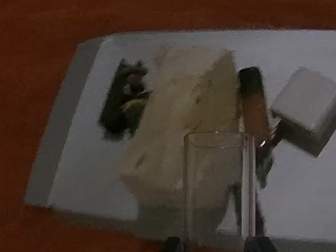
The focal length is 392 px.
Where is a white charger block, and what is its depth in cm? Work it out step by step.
Position in the image: (308, 107)
Edge pixels: (290, 143), (326, 76)
Size in pixels = √((326 − 290)² + (143 − 76)²) = 76 px
Real size ≈ 7.6 cm
Distance from the camera = focal length × real size / size in pixels = 392 × 7.6 / 76 = 39.2 cm
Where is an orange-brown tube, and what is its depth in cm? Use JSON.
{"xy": [253, 107], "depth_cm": 38.9}
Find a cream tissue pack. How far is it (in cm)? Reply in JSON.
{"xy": [183, 117], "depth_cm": 32.8}
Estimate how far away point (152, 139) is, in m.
0.32
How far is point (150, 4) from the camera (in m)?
0.52
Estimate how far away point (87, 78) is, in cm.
47.6
